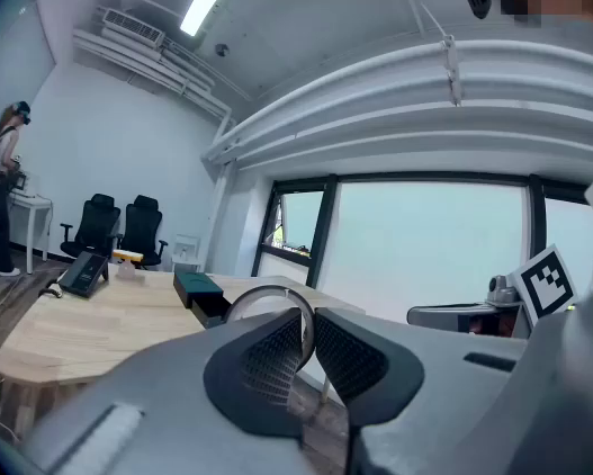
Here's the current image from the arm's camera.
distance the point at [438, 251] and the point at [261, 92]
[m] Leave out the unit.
3.25

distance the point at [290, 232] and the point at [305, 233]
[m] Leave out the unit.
0.29

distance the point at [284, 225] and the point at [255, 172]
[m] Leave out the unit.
0.83

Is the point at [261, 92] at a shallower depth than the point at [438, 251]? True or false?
False.

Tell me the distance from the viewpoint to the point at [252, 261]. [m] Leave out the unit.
2.26

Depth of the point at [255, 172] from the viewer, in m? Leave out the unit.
2.16

